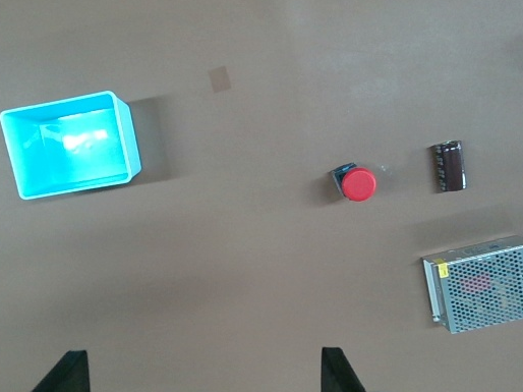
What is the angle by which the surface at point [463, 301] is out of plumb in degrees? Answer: 90
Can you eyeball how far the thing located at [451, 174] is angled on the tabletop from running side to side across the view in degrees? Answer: 80
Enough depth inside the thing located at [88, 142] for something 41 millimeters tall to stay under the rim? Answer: yes
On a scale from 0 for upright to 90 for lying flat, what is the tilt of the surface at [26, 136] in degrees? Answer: 5
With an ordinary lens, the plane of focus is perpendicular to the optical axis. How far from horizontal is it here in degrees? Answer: 8
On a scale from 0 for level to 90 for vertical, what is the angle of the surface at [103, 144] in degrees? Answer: 1
